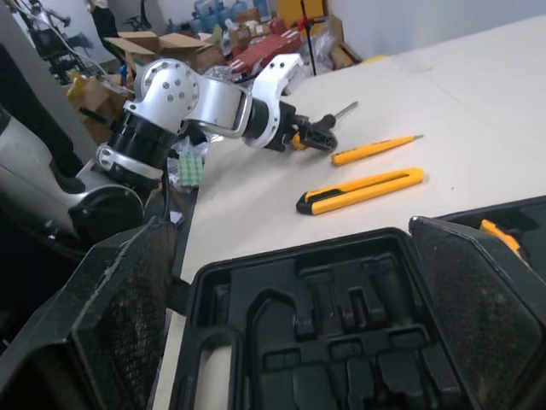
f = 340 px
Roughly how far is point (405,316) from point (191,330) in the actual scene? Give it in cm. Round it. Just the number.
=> 16
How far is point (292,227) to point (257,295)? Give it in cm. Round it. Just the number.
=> 10
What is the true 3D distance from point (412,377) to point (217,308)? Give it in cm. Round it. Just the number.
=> 16
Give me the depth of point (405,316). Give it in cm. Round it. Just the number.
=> 23
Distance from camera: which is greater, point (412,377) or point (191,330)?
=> point (191,330)
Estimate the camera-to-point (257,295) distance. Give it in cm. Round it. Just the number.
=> 27
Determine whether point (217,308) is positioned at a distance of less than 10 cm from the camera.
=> No.
